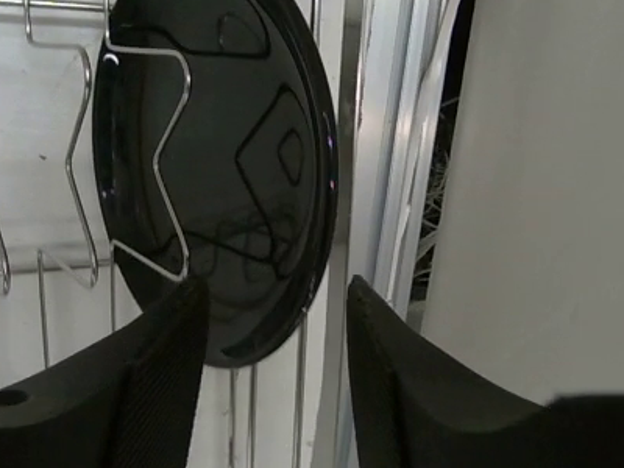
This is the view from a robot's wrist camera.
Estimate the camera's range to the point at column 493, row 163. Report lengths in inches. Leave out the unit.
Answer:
14.7
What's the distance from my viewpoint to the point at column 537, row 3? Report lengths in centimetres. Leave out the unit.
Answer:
34.0
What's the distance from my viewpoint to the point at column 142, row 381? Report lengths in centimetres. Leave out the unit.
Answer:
8.6
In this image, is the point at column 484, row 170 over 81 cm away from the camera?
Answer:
no
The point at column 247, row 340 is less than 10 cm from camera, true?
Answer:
no
